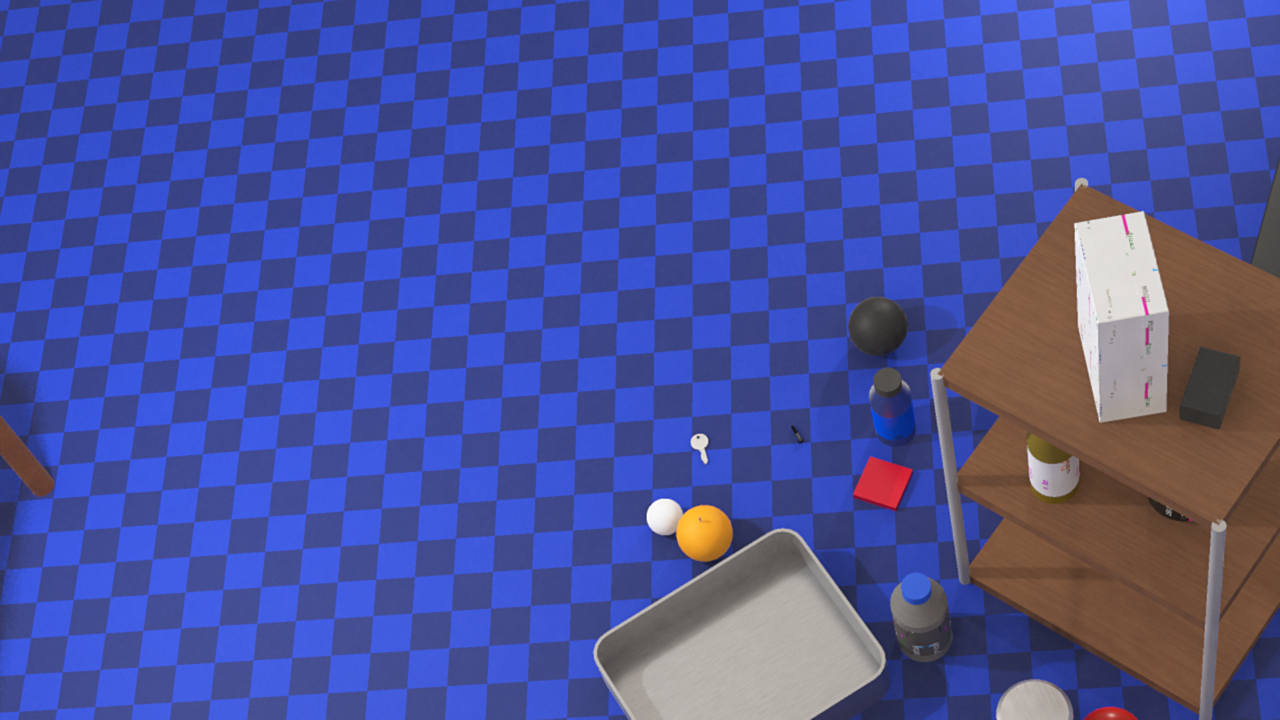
**Give me the direct distance from the box at (x=1209, y=388) to the bin at (x=747, y=644). (Unit: metres) Round it. Reply in plain English.**
0.7 m or so.

**Give me the direct distance from the point at (x=1087, y=719) to the bottle at (x=892, y=408). (Unit: metres) Round it. Reply in plain English.**
0.4 m or so.

**Give me the direct distance from the point at (x=43, y=144) to the point at (x=294, y=326). (Unit: metres) Round it. Reply in plain English.**
0.5 m or so.

**Give me the direct distance from the point at (x=1263, y=563) to the point at (x=583, y=432). (Unit: metres) Round it. Reply in plain English.**
0.8 m or so.

**Give me the direct distance from the point at (x=704, y=638) to the point at (x=52, y=460). (Unit: metres) Round it. Reply in plain English.**
0.8 m or so.

**Need to know the nearer one: the box at (x=1209, y=388) or the bin at (x=747, y=644). Reply in plain English.**
The box is nearer.

**Say which is nearer to the lens: the point at (x=294, y=326) or the point at (x=1263, y=563). Reply in plain English.**
The point at (x=1263, y=563) is nearer.

